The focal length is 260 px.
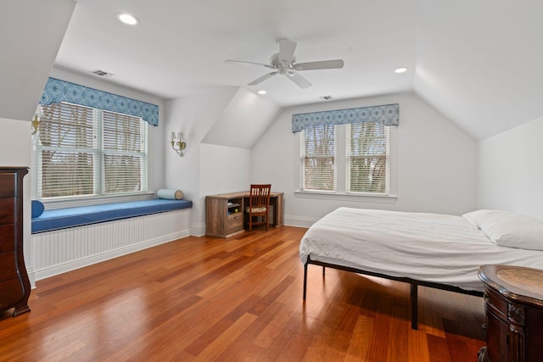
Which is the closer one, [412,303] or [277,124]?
[412,303]

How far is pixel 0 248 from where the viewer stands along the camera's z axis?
2.08 metres

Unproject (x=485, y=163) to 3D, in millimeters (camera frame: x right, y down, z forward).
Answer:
(3153, -262, 3775)

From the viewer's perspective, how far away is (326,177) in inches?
212

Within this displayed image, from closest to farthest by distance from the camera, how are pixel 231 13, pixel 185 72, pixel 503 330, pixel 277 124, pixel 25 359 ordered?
1. pixel 503 330
2. pixel 25 359
3. pixel 231 13
4. pixel 185 72
5. pixel 277 124

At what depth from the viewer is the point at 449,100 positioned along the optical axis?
11.5 ft

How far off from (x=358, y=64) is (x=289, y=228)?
3.39 meters

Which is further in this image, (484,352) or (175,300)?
(175,300)

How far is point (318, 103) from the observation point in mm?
5309

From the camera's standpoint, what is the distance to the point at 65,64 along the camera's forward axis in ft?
11.0

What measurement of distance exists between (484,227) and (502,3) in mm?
1773

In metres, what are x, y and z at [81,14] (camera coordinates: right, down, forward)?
(-1.69, -1.48, 2.28)

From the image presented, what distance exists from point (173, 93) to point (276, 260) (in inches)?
136

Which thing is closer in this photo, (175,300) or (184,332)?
(184,332)

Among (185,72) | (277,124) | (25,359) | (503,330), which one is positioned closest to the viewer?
(503,330)

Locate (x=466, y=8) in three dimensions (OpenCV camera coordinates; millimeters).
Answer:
(1333, -1179, 1757)

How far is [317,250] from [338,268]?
0.24 metres

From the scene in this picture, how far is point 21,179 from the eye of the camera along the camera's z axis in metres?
2.20

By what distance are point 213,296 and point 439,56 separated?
3314 mm

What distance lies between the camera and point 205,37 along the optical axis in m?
2.68

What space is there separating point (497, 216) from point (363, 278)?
143cm

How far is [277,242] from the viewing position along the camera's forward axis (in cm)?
441

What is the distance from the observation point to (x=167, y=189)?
16.4 ft
